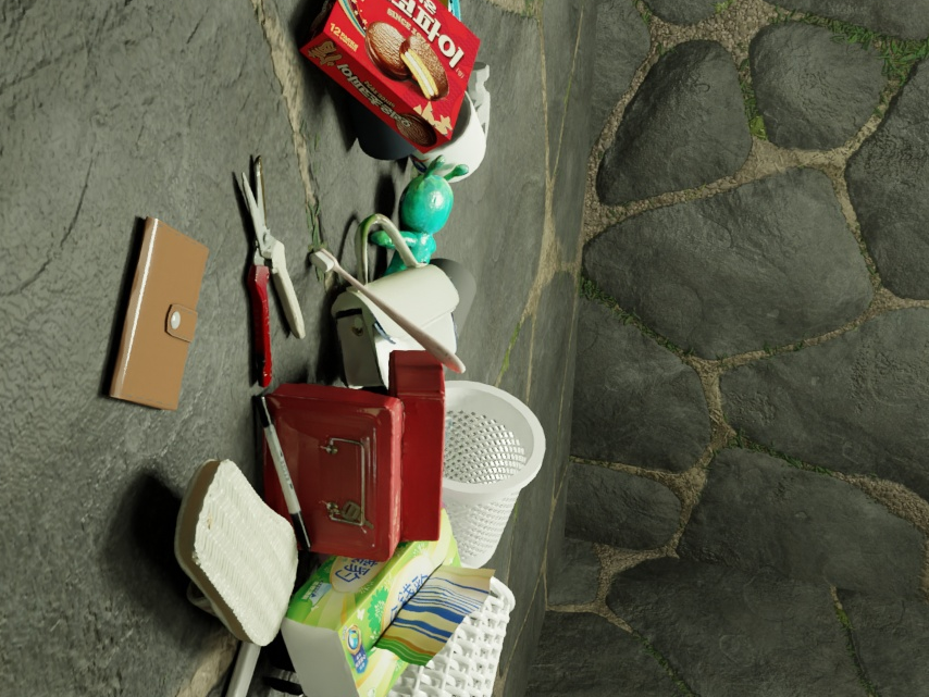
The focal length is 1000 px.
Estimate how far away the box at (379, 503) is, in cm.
107.7
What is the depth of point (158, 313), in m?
0.672
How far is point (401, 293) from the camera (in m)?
1.011
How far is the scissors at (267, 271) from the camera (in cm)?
84.0
